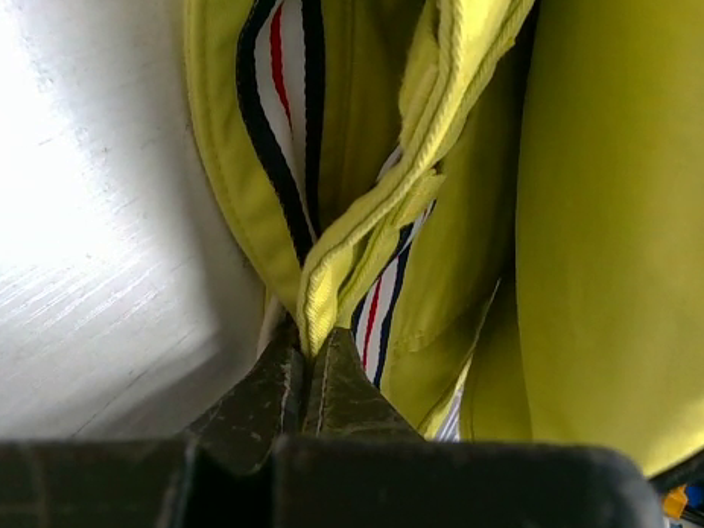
Operator: what depth is the spot at pixel (133, 431) at
Roughly is fine.
Robot: From the viewpoint of this photo, the spot at pixel (133, 431) is 4 inches away.
Operator: what is distance of the spot at pixel (134, 294) to the camera
Roughly is fine.
Robot: The spot at pixel (134, 294) is at a depth of 4 inches.
Operator: distance from camera to the spot at pixel (593, 411)? Roughly is fine.
Robot: The camera is separated from the spot at pixel (593, 411) by 6 inches.
Operator: What's the depth of the spot at pixel (174, 326) in this frame? Roughly is fine.
Robot: Relative to the camera, the spot at pixel (174, 326) sits at a depth of 5 inches.
Operator: Which one is closer up, the spot at pixel (301, 119) or the spot at pixel (598, 384)?
Robot: When the spot at pixel (301, 119) and the spot at pixel (598, 384) are compared by distance to the camera, the closer is the spot at pixel (301, 119).
Operator: What's the camera's distance to the spot at pixel (256, 23)? Roughly is fine.
Robot: The estimated depth of the spot at pixel (256, 23) from the camera is 4 inches.
Operator: If you measured straight from the spot at pixel (593, 411) to the spot at pixel (301, 119) with a ruler, what would you get? Roughly is fine.
Robot: The distance separating the spot at pixel (593, 411) and the spot at pixel (301, 119) is roughly 4 inches.
Operator: How far apart, point to point, are the spot at pixel (598, 384) and the spot at pixel (133, 431)? Roughly is fine.
Robot: Between the spot at pixel (598, 384) and the spot at pixel (133, 431), the distance is 4 inches.
